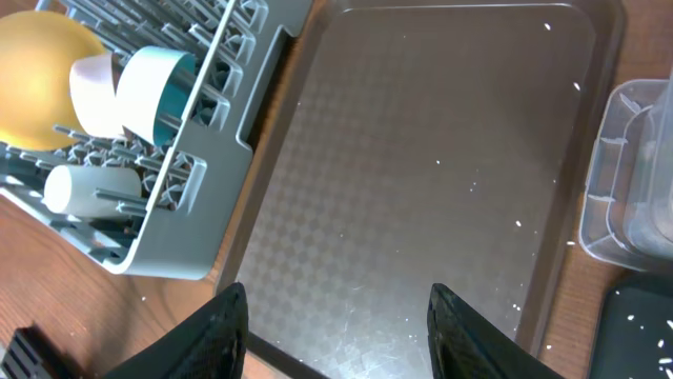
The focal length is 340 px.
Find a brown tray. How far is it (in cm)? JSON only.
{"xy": [424, 156], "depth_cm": 31.6}
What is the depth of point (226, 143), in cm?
37.9
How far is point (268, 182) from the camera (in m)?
0.390
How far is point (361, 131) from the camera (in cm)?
35.2
